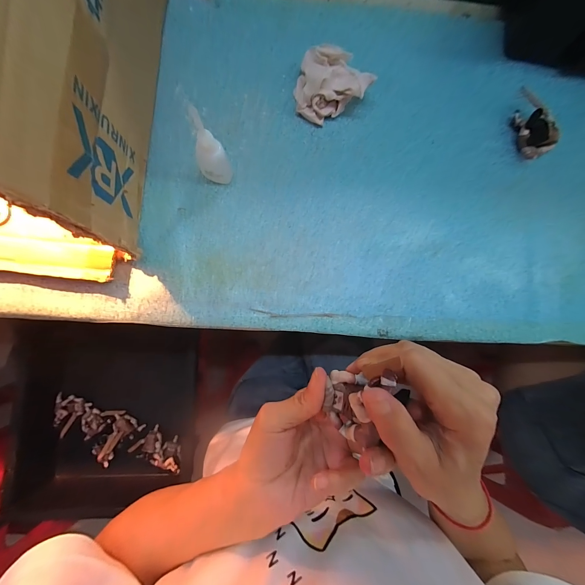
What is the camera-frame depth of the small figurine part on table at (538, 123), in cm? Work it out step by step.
Opposite edges: (524, 87), (525, 159)
Actual size across the view: about 8.7 cm
Size in the image = sqrt((525 - 524)^2 + (159 - 87)^2) = 72 px
Focal length: about 260 px
Depth = focal length * actual size / size in the image = 260 * 8.7 / 72 = 31.4 cm
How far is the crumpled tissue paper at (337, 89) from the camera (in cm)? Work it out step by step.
Opposite edges: (349, 53), (303, 118)
Actual size across the view: about 8.9 cm
Size in the image = sqrt((349 - 303)^2 + (118 - 53)^2) = 80 px
Depth = focal length * actual size / size in the image = 260 * 8.9 / 80 = 28.9 cm
